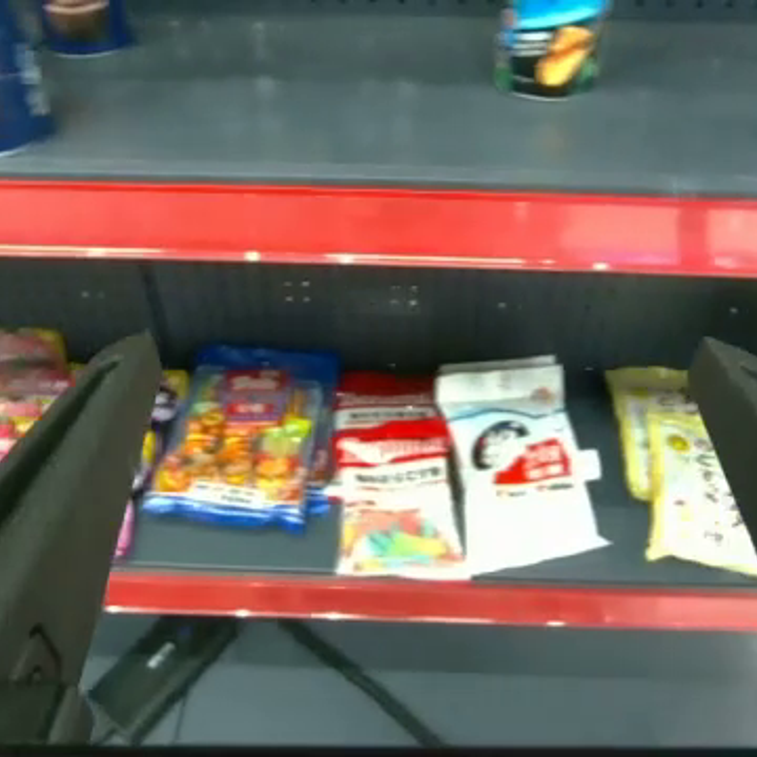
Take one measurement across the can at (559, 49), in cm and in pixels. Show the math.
Actual size ≈ 6.2 cm
Endpoints: (497, 49), (596, 49)
Size in the image = 596 - 497 = 99 px
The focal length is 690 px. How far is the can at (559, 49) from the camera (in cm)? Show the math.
Depth = focal length × actual size / size in the image = 690 × 6.2 / 99 = 43.2 cm
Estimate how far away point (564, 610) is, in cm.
67.0
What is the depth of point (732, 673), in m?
0.987
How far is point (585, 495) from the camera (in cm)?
69.3
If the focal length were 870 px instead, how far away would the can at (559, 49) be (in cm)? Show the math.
Depth = focal length × actual size / size in the image = 870 × 6.2 / 99 = 54.5 cm
